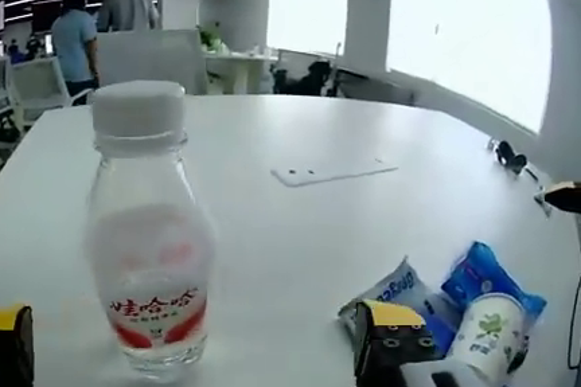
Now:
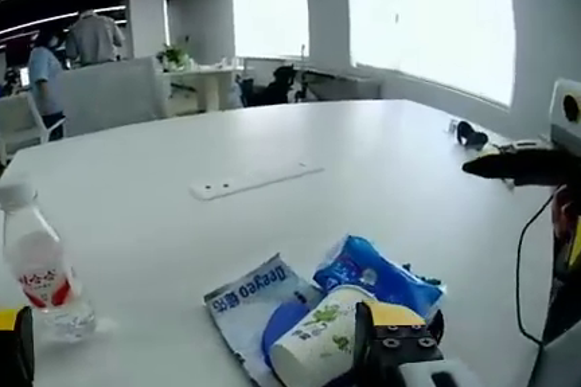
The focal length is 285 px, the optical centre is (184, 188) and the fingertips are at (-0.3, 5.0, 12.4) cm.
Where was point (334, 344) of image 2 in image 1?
[505, 355]
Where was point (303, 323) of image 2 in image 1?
[472, 335]
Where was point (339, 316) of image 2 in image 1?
[502, 326]
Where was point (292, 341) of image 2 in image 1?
[474, 356]
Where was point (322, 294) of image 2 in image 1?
[448, 304]
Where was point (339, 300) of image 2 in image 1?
[497, 309]
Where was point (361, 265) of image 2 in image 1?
[481, 275]
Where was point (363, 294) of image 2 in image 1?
[516, 305]
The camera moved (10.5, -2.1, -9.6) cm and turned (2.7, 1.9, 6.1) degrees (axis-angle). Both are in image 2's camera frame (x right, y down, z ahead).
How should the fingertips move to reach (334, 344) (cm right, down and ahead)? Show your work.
In image 1: (505, 355)
Lens distortion: too large to triangulate
Depth ≈ 15.9 cm
Right of the camera ≈ 10.6 cm
Down from the camera ≈ 11.0 cm
Offset = (right, down, depth) - fingertips = (10.6, 11.0, 15.9) - (-0.3, 5.0, 12.4) = (10.9, 6.0, 3.5) cm
Between the fingers? no
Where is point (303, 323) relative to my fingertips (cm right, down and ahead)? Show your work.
In image 1: (472, 335)
Lens distortion: too large to triangulate
Depth ≈ 18.8 cm
Right of the camera ≈ 9.1 cm
Down from the camera ≈ 10.4 cm
Offset = (right, down, depth) - fingertips = (9.1, 10.4, 18.8) - (-0.3, 5.0, 12.4) = (9.4, 5.4, 6.4) cm
Between the fingers? no
